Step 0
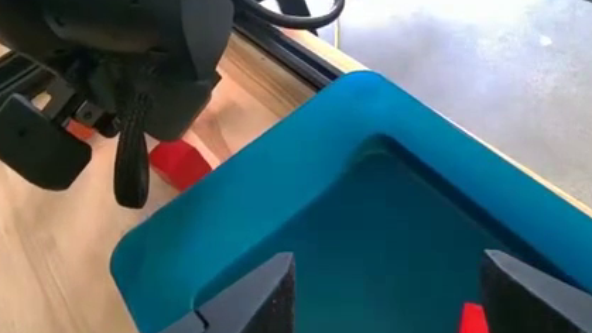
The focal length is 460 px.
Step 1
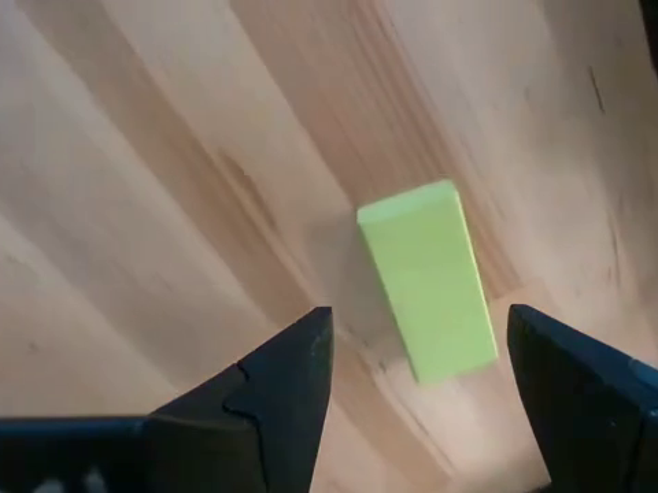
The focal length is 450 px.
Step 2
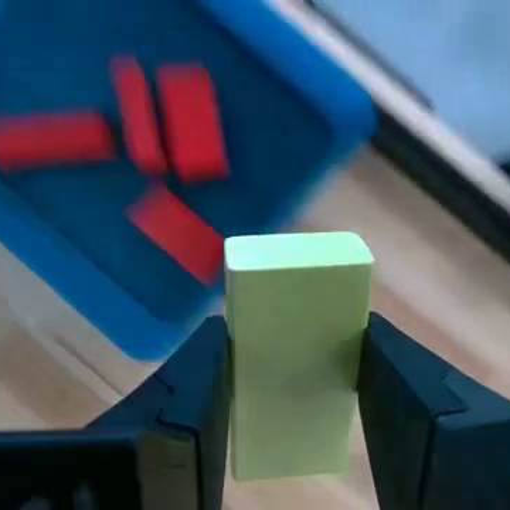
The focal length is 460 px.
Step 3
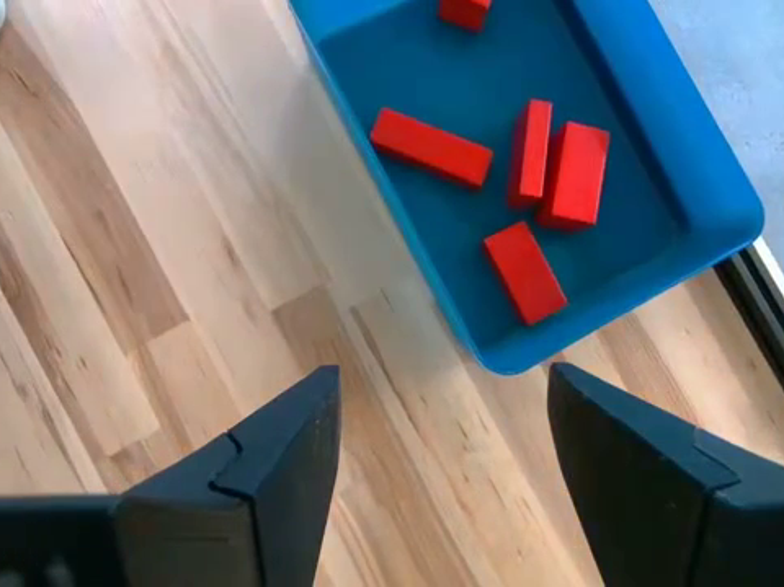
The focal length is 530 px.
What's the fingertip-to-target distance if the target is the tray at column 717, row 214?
294mm
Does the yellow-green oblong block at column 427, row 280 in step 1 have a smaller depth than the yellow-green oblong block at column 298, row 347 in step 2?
no
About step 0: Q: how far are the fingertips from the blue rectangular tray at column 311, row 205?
210mm
